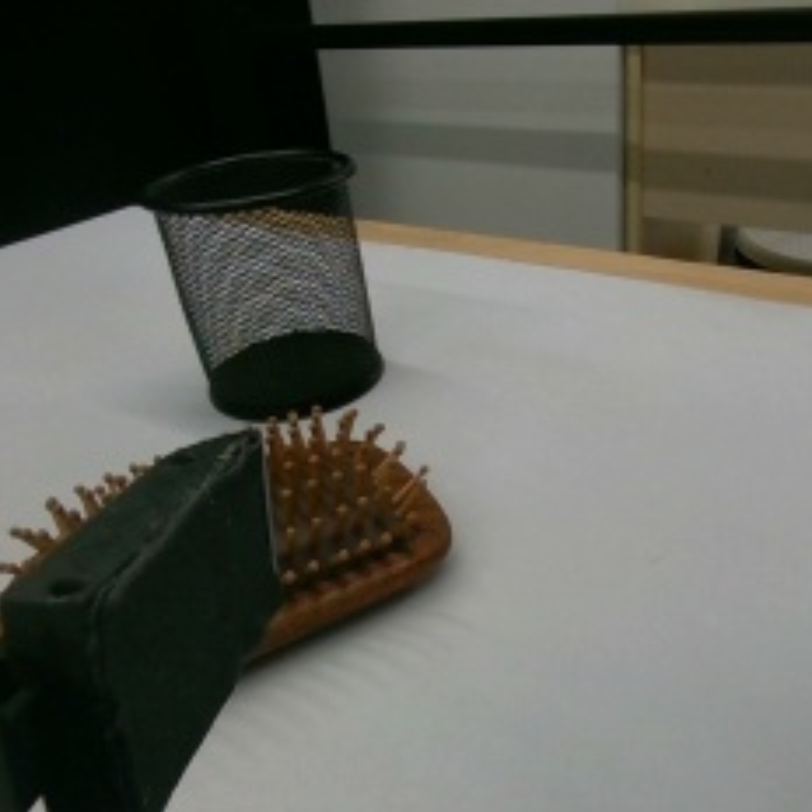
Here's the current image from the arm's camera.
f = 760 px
If the robot grabbed at the view's centre and missed the cup, on which side of the cup did that attempt land, left or right? right
Is the left half of the image free of the cup? no
After applying np.flipud to the image, which would appear lower, the wooden hairbrush or the cup? the cup
